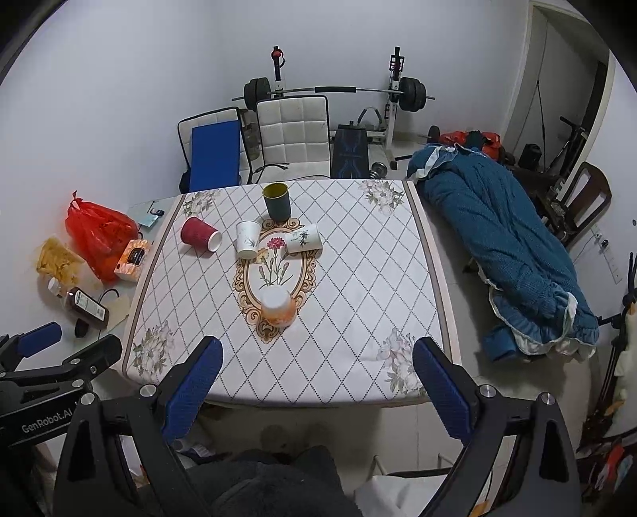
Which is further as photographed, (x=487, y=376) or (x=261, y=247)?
(x=487, y=376)

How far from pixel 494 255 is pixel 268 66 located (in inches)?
89.83

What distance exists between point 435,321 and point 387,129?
2.134 metres

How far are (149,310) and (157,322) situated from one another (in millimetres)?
58

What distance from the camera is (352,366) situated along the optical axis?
1.618 feet

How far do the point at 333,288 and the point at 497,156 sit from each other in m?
2.476

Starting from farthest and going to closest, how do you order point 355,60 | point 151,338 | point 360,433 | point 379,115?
point 379,115, point 355,60, point 360,433, point 151,338

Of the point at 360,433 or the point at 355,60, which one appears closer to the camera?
the point at 360,433

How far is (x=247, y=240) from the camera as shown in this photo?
2.038 ft

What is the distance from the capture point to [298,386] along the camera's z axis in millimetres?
476

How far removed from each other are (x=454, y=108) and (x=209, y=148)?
2.393 metres

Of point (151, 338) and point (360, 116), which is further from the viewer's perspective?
point (360, 116)

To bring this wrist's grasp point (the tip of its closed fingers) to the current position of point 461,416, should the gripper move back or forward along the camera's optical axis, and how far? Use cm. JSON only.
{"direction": "back", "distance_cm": 6.2}

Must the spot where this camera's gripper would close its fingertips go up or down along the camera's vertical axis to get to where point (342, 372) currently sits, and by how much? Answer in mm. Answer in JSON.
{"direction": "down", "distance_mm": 180}

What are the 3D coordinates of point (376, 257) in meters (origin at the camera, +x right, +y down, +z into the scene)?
(0.160, -0.034, 0.641)

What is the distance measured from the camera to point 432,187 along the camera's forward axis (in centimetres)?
152.9

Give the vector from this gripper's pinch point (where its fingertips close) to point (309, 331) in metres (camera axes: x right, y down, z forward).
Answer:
(-0.015, 0.101, 0.414)

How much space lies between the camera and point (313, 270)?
628 millimetres

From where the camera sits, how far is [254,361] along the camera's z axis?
50.9cm

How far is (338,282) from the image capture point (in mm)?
607

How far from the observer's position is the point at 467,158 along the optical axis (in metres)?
1.413

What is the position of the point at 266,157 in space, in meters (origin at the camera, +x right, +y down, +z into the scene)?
(-0.302, -0.685, 1.368)

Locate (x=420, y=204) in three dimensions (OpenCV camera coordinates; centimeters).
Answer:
(34.6, -21.9, 74.6)

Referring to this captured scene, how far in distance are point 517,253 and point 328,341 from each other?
3.679 feet

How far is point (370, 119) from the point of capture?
2.089m

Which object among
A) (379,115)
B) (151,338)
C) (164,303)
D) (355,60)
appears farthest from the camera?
(379,115)

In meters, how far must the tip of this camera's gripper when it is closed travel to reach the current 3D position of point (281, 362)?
0.418
